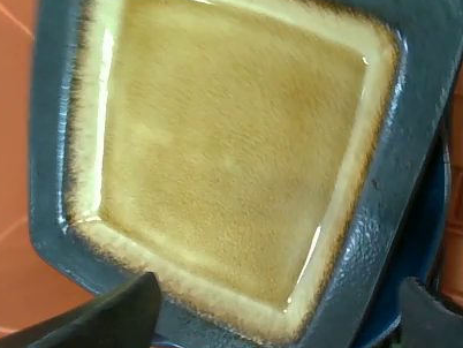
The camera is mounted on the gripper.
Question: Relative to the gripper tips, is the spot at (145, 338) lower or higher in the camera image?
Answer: The spot at (145, 338) is lower in the camera image.

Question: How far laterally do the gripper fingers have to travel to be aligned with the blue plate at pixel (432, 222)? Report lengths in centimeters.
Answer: 6.0 cm right.

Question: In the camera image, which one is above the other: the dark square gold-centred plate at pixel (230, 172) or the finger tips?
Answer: In the camera image, the dark square gold-centred plate at pixel (230, 172) is above the finger tips.

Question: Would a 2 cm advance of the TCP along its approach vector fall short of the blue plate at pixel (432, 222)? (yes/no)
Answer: yes

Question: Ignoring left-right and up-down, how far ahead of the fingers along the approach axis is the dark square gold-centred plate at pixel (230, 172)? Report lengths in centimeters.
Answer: It's 8.0 cm.

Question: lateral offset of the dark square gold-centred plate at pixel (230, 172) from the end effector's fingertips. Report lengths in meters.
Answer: My estimate is 0.026 m left.

